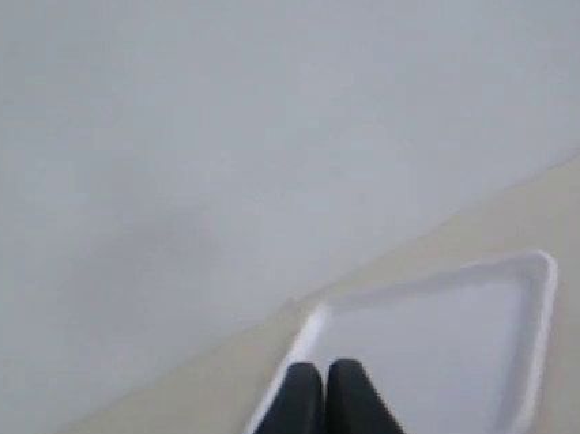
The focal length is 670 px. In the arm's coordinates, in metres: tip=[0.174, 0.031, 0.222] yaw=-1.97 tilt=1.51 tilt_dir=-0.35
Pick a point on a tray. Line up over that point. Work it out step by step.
Tray: pixel (448, 346)
Where the gripper would land: below the picture
Offset right in the picture ≈ -0.039 m
Offset up in the picture ≈ 0.360 m
Picture right, in the arm's axes = (cos(yaw), sin(yaw)) = (cos(-1.97), sin(-1.97)) = (-0.389, -0.921)
Picture up, in the arm's axes = (-sin(yaw), cos(yaw)) = (0.921, -0.389)
Move = offset right × picture right + offset up × picture up = -0.039 × (-0.389, -0.921) + 0.360 × (0.921, -0.389) = (0.347, -0.104) m
Target = tip + move = (0.174, 0.031) + (0.347, -0.104) = (0.521, -0.073) m
Length of the move = √(0.347² + (-0.104)²) = 0.362 m
Lined up already (within 0.02 m)? 0.362 ≥ 0.02, so no
